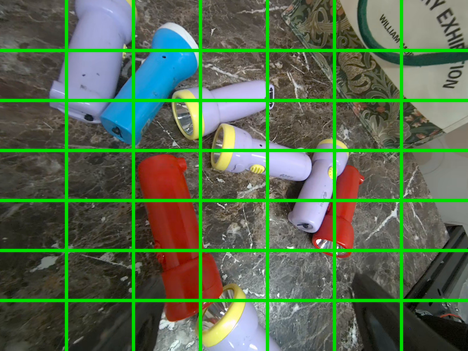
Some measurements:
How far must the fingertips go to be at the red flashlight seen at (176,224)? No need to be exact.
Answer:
Something like 4in.
